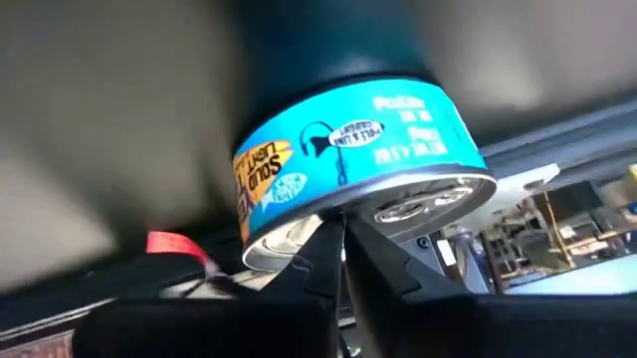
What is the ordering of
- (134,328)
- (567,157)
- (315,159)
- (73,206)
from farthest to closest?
(567,157) → (73,206) → (315,159) → (134,328)

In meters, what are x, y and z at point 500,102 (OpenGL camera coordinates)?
(0.070, 0.029, -0.123)

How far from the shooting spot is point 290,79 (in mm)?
85

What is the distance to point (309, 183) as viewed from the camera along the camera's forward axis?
0.087 m

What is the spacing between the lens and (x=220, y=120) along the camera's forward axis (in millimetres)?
92

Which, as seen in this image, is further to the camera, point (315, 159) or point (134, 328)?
point (315, 159)

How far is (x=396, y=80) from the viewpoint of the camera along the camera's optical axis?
93mm

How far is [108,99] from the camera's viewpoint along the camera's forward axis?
0.242 ft

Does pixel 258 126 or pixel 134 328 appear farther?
pixel 258 126

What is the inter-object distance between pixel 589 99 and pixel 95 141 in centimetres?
18.9

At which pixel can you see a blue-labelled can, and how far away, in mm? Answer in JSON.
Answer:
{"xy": [354, 163], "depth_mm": 85}

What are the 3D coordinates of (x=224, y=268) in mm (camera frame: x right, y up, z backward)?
(-51, -48, -175)

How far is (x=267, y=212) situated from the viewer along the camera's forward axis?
0.304ft

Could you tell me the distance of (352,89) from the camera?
0.091 meters

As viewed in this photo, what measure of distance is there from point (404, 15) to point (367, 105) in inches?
0.94

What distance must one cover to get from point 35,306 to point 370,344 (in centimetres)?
21.3

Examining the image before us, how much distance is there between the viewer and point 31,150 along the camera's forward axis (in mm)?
81

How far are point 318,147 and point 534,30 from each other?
6.9cm
